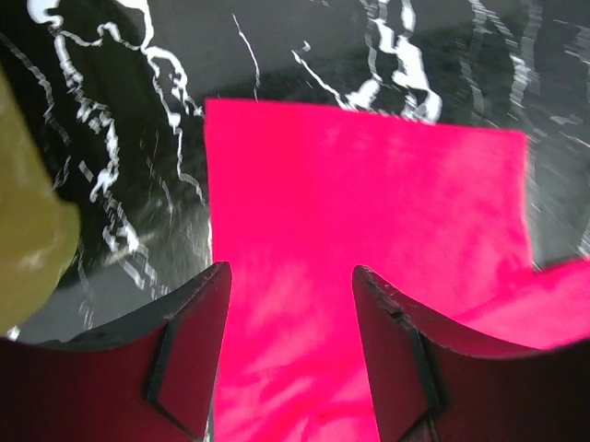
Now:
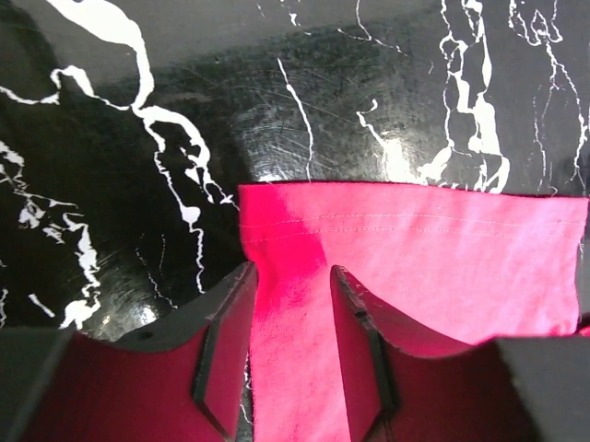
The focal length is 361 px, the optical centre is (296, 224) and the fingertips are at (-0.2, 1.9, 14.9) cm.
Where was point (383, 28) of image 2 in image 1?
out of view
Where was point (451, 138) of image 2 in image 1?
[377, 74]
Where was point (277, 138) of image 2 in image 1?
[233, 69]
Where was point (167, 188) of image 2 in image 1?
[160, 101]
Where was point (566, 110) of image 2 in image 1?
[495, 51]
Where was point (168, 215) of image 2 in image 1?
[160, 119]
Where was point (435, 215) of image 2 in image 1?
[365, 137]
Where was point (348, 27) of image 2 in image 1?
out of view
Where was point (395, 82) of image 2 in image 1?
[322, 28]
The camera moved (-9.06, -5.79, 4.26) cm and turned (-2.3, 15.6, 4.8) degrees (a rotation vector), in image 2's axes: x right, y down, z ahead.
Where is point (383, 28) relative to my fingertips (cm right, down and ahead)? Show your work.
Same point in image 1: out of view, so can't triangulate
Estimated depth ≈ 14.3 cm
Right of the camera = (x - centre x) · depth / focal length = (383 - 296) · 14.3 / 361 = 3.4 cm
Down from the camera = (y - centre y) · depth / focal length = (28 - 224) · 14.3 / 361 = -7.8 cm
From the fingertips = (right, down, depth) - fingertips = (3.4, -7.8, 14.3) - (-0.2, 1.9, 14.9) = (3.6, -9.7, -0.6) cm
Between the fingers? no
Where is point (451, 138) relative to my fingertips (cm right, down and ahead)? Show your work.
Same point in image 1: (377, 74)
Lens distortion: small
Corrected for the turn = (377, 74) rotated by (2.3, -15.6, -4.8) degrees = (265, 57)
Disparity in x = 265 - 451 = -186 px
Pixels from centre = 265 - 296 = -31 px
Depth = (focal length · move right - pixels from centre · move ahead) / disparity = (361 · (-9.06) - (-31) · 4.26) / (-186) = (-3270.66 - (-132.06)) / (-186) = -3138.6 / (-186) = 16.9 cm
Right of the camera = (x - centre x) · depth / focal length = (451 - 296) · 16.9 / 361 = 7.3 cm
Down from the camera = (y - centre y) · depth / focal length = (138 - 224) · 16.9 / 361 = -4.0 cm
From the fingertips = (right, down, depth) - fingertips = (7.3, -4.0, 16.9) - (-0.2, 1.9, 14.9) = (7.5, -5.9, 2.0) cm
Between the fingers? no
